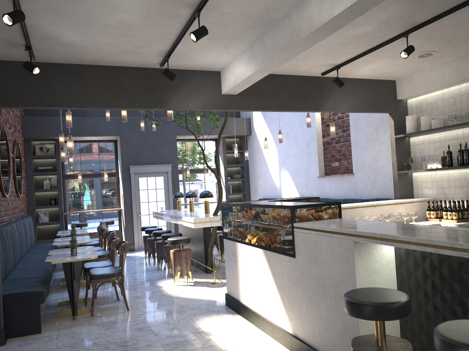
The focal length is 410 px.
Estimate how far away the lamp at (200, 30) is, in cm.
338.1
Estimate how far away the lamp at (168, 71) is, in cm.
449.5
